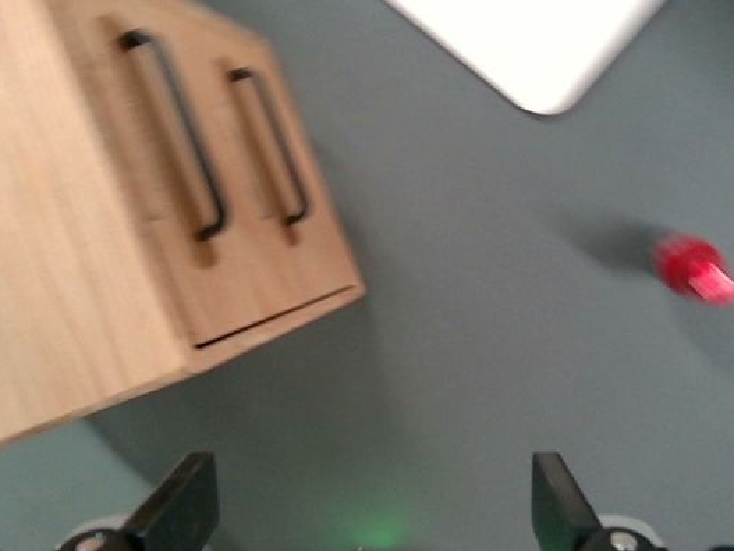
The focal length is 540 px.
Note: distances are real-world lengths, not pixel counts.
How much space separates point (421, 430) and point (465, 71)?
44.0cm

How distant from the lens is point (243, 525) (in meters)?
0.817

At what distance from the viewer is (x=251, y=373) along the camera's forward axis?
76.3 cm

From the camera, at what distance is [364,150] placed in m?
0.650

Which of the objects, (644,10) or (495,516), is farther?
(495,516)

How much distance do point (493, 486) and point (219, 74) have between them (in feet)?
1.865

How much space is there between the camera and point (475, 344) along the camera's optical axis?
64.1 centimetres

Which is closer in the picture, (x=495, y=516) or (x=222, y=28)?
(x=222, y=28)

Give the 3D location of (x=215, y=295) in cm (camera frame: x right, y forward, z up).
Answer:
(-11.5, 41.6, -1.5)

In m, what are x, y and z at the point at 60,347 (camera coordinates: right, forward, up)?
(-0.221, 0.400, -0.052)

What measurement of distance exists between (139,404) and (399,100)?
60.2 centimetres

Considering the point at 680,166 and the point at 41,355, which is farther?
the point at 680,166

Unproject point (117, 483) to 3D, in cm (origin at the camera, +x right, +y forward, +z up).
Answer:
(-40.6, 89.7, -34.1)

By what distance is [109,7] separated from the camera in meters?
0.419

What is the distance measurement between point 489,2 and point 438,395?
45.9cm

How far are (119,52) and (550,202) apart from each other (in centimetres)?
43.3

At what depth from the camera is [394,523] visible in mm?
723

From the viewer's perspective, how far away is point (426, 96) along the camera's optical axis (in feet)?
2.008

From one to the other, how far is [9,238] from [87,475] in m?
0.665

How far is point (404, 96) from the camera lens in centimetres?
62.1

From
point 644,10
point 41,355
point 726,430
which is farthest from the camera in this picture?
point 726,430

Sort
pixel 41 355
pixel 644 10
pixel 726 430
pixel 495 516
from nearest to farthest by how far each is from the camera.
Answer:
pixel 41 355 < pixel 644 10 < pixel 726 430 < pixel 495 516

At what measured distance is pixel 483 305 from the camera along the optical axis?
0.629 meters
